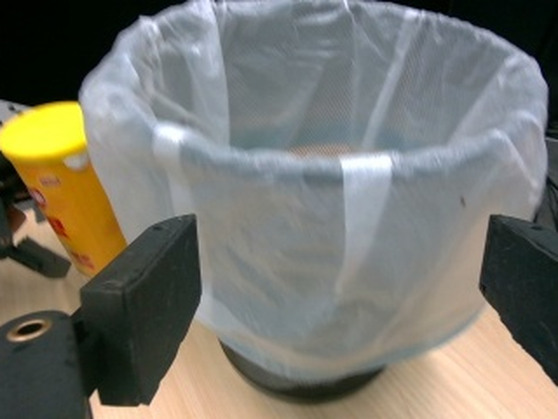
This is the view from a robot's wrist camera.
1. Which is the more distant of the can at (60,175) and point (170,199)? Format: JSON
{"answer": "can at (60,175)"}
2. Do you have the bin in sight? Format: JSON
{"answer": true}
